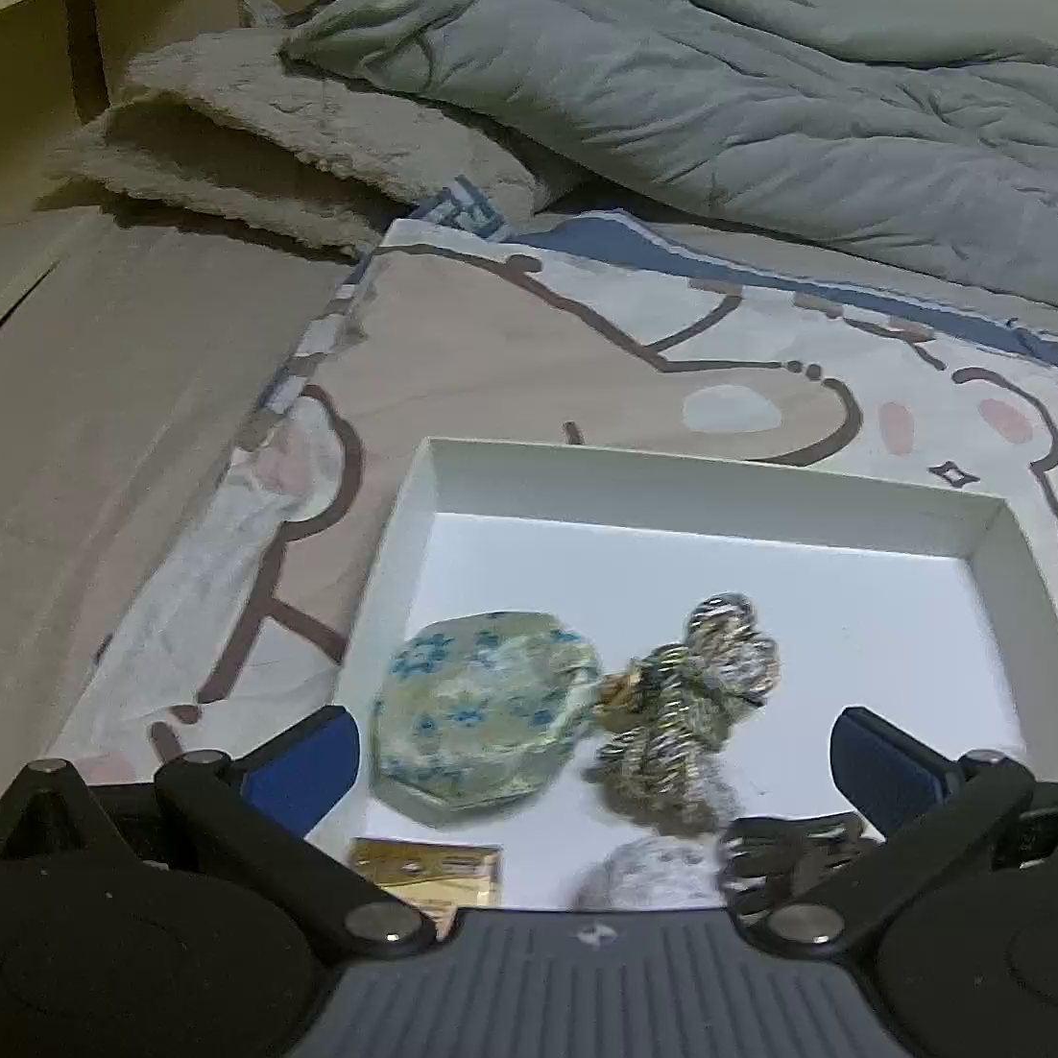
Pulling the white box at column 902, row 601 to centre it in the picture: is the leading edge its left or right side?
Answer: Left.
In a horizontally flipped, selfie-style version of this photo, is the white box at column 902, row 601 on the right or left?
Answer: Left.
